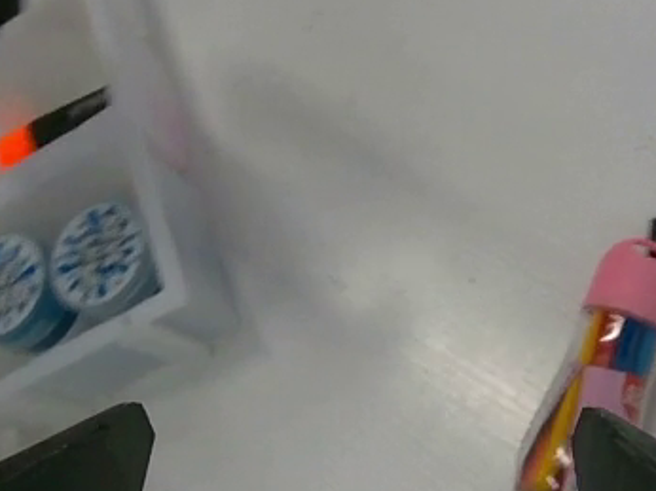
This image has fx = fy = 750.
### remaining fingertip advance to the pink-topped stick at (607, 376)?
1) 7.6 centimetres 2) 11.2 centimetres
2

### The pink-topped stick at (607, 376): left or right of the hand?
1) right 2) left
1

